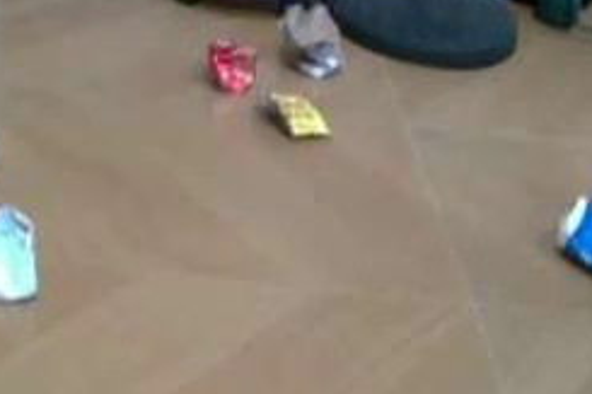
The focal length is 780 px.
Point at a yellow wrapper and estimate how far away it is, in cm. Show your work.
Location: (296, 112)
Endpoints: (274, 93), (318, 137)
Size in the image = sqrt((318 - 274)^2 + (137 - 93)^2) = 62 px
Real size ≈ 9.8 cm
Depth = focal length * real size / size in the image = 780 * 9.8 / 62 = 123.3 cm
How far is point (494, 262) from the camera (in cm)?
106.0
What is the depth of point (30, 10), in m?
1.587
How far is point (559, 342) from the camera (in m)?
0.950
